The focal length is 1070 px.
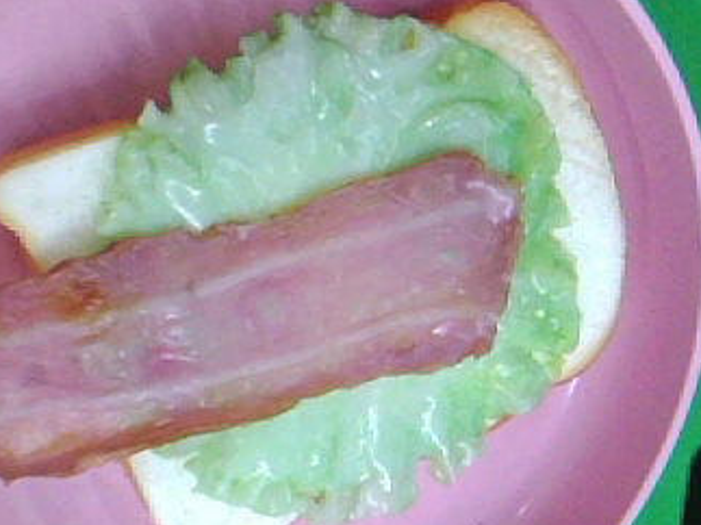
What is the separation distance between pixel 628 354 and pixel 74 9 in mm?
161

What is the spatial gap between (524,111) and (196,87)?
0.076 meters

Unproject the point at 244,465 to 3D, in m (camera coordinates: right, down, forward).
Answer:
(-0.024, 0.046, 0.242)

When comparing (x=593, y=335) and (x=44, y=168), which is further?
(x=593, y=335)

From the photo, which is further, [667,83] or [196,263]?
[667,83]

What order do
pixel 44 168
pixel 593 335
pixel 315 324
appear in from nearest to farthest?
pixel 44 168
pixel 315 324
pixel 593 335

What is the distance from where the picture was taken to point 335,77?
225 millimetres

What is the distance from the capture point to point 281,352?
0.232 meters

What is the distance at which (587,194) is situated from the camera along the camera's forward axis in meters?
0.257

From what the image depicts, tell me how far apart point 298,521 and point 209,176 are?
101mm

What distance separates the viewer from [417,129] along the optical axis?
23.5 centimetres

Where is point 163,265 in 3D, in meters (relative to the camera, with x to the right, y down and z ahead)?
(-0.038, 0.001, 0.218)

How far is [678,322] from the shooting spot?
27.3cm

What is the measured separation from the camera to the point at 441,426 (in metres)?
0.258

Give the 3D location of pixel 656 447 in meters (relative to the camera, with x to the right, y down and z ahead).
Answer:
(0.075, 0.046, 0.275)

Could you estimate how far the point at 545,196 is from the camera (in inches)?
9.89

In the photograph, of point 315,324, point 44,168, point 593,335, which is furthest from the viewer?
point 593,335

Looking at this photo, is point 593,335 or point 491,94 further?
point 593,335

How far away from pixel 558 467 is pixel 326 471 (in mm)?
69

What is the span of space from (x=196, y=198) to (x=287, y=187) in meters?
0.020

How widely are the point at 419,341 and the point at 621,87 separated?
3.04 inches

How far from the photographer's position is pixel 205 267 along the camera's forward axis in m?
0.221

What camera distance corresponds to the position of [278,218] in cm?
22.5
